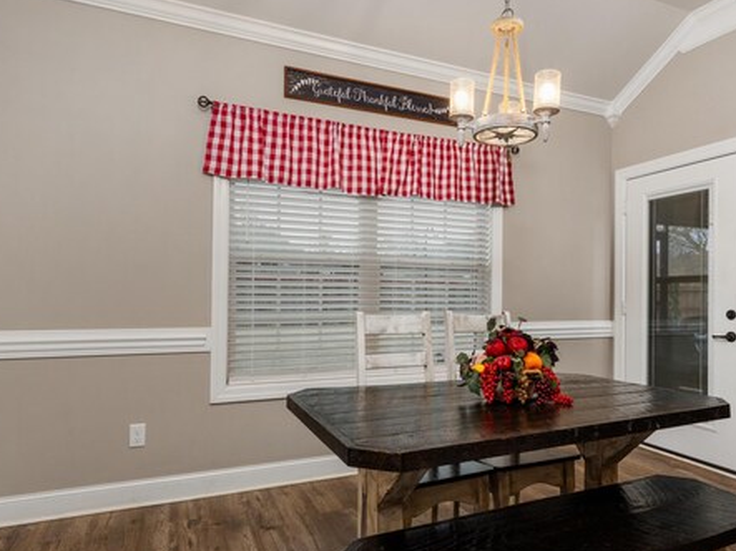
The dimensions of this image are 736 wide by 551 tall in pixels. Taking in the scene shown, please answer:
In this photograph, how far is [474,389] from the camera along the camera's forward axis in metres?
2.01

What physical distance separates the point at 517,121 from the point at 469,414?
1.12 m

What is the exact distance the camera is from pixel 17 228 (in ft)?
9.00

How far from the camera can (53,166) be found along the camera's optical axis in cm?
281

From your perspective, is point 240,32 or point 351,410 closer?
point 351,410

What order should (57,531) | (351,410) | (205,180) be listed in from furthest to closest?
(205,180) → (57,531) → (351,410)

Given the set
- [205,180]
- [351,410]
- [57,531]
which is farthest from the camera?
[205,180]

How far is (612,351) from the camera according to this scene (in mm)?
4139

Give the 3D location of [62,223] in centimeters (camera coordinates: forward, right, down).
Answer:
(282, -155, -26)

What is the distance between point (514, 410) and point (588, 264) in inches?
101

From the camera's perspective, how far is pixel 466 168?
146 inches

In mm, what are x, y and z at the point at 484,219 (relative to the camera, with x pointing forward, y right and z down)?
(3843, 855, -404)

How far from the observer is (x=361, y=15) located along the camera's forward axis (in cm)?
323

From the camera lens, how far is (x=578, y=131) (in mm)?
4100

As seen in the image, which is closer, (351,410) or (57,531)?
(351,410)

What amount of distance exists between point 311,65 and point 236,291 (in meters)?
1.46

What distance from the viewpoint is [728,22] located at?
3305 mm

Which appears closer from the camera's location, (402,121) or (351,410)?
(351,410)

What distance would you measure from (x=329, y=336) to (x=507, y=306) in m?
1.34

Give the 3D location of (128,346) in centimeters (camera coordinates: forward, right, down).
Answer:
(290, -127, 38)

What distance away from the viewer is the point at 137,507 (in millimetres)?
2878

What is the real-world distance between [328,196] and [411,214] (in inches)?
23.4

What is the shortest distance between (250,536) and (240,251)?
1.56 meters
